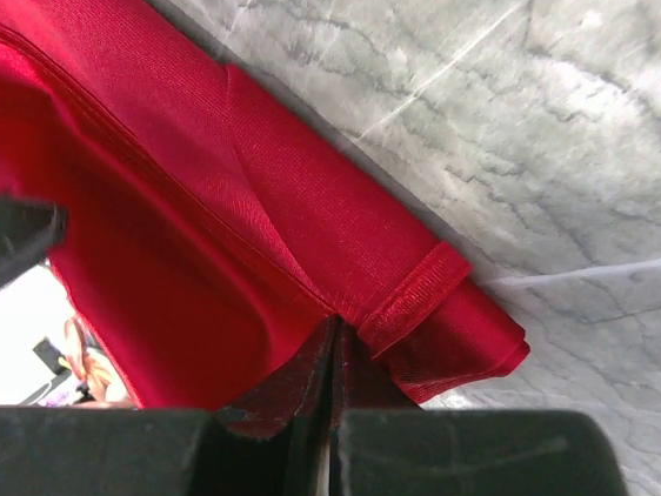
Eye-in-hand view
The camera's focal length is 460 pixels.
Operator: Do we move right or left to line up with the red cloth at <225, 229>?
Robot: Left.
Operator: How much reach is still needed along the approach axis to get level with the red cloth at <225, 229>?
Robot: I'd say 1.3 cm.
